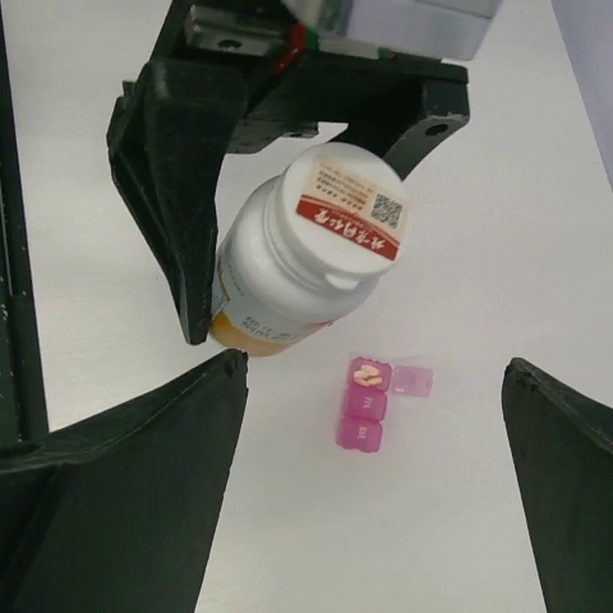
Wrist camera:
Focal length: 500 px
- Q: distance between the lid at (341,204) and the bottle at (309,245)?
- Estimated: 1.7 centimetres.
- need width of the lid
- It's about 3.8 centimetres across.
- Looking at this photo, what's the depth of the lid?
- 13.7 centimetres.
